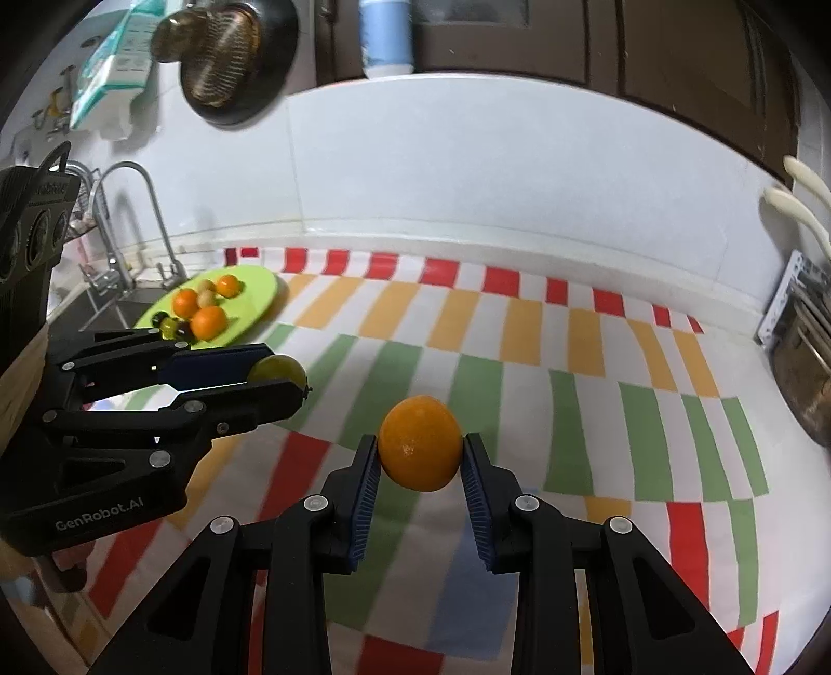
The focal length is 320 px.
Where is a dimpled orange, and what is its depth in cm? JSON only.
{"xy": [419, 436], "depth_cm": 10.7}
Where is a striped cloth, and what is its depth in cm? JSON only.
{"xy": [592, 392], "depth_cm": 23.9}
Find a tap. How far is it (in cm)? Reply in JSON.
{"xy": [177, 270], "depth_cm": 40.1}
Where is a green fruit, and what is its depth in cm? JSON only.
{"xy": [278, 366], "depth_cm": 13.3}
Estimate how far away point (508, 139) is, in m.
0.278
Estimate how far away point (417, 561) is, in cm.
15.1
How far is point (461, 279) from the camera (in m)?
0.369
